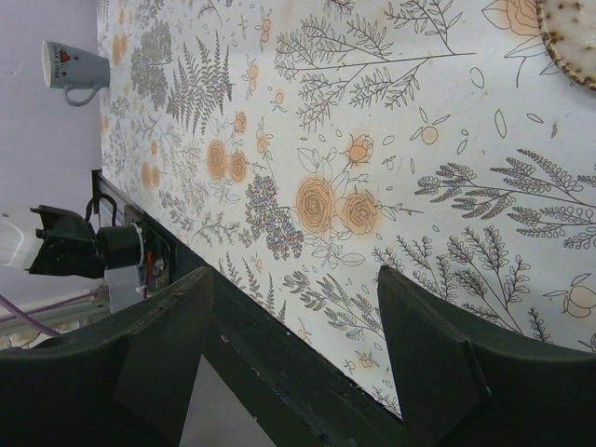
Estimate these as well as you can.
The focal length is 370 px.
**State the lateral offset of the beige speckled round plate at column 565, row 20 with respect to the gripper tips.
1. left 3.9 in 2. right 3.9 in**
2.

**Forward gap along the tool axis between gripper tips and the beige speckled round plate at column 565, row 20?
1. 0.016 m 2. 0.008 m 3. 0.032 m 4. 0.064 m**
4.

